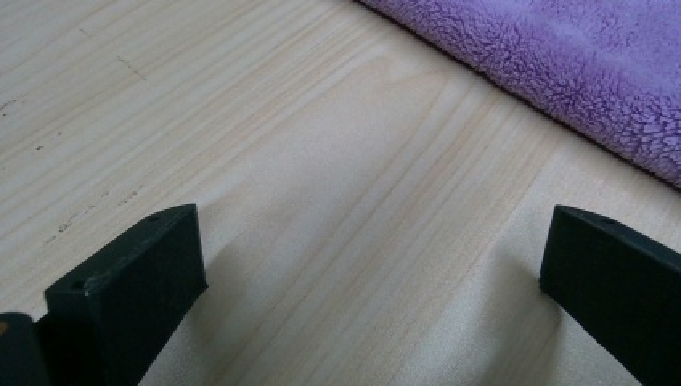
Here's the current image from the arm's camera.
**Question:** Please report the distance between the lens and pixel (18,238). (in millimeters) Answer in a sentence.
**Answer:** Pixel (18,238) lies at roughly 104 millimeters from the camera.

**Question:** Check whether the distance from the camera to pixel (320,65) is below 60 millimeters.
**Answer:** Nope.

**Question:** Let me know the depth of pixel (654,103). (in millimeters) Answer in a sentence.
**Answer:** In this image, the depth of pixel (654,103) is roughly 109 millimeters.

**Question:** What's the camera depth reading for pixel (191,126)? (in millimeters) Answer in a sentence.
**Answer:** The picture puts pixel (191,126) at a depth of 123 millimeters.

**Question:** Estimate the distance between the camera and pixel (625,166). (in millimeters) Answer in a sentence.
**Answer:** The picture puts pixel (625,166) at a depth of 113 millimeters.

